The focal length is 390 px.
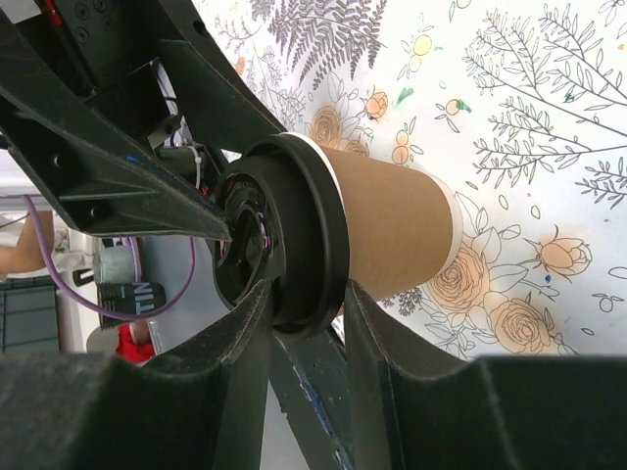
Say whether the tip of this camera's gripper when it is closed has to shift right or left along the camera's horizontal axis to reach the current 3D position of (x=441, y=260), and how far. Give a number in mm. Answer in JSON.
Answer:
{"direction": "right", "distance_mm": 67}

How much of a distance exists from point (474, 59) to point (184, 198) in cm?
15.4

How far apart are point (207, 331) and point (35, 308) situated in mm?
2850

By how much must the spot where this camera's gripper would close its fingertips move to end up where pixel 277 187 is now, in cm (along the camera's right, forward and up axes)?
(-1.2, -0.9, 3.8)

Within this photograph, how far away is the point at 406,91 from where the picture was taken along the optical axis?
0.738 ft

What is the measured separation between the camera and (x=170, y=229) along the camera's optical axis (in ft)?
0.585

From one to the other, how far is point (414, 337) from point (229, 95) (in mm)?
155

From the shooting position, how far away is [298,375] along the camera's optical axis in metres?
0.345

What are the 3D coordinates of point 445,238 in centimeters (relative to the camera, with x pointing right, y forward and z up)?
(6.6, 19.3, 0.0)

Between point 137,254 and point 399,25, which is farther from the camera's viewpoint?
point 137,254

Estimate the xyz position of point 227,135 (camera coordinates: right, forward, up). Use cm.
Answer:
(-4.8, 21.4, 5.8)

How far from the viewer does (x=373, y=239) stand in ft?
0.510

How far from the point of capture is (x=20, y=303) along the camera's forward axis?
2.348m

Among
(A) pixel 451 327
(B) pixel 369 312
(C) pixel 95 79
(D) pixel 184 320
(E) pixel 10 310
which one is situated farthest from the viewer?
(E) pixel 10 310

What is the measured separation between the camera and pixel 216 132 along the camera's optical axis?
0.710 feet

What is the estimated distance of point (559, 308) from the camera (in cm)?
16.3

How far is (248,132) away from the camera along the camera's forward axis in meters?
0.205

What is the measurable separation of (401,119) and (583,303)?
0.443 ft

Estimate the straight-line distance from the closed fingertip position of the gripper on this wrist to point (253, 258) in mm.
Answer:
29

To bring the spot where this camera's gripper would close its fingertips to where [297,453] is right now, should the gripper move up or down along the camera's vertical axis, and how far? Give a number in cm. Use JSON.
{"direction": "down", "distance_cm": 18.0}

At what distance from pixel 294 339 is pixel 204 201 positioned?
0.068m

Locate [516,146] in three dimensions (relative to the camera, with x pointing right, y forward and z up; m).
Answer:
(0.093, 0.174, 0.042)

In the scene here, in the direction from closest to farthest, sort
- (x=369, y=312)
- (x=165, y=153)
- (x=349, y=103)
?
(x=369, y=312) < (x=349, y=103) < (x=165, y=153)

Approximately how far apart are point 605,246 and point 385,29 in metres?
0.172

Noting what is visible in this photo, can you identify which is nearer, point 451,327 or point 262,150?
point 262,150

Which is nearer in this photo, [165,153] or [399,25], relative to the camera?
[399,25]

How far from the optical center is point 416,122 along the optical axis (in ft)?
0.721
